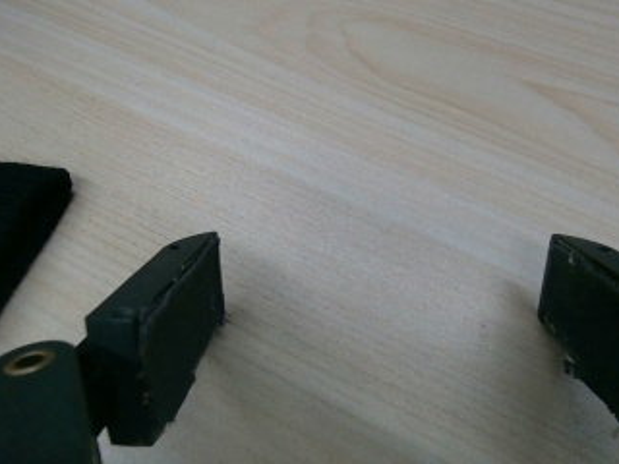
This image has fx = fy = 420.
Input: How much distance separates the camera from pixel (x=472, y=414), in millimeters? No need to be exact.
Output: 92
Input: I'm checking: pixel (x=240, y=124) further than 300 millimeters from the camera?
Output: no
Input: closer one? pixel (x=407, y=372) / pixel (x=91, y=91)
Output: pixel (x=407, y=372)
Input: how far apart pixel (x=472, y=414) and pixel (x=525, y=165)
Measure in millimeters. No need to be exact.
Output: 74
Input: What's the camera depth reading for pixel (x=525, y=165), in millimeters? No need to be exact.
Output: 122
Input: Compute the depth of pixel (x=550, y=405) in camera coordinates. Measure in millimeters. No need to be exact.
Output: 91
Input: Please determine how far apart pixel (x=206, y=405) and pixel (x=91, y=91) are. Measure in millimeters. No need to be exact.
Output: 112
Input: Distance of pixel (x=206, y=405) from the lens, in millimeters? No need to be exact.
Output: 98
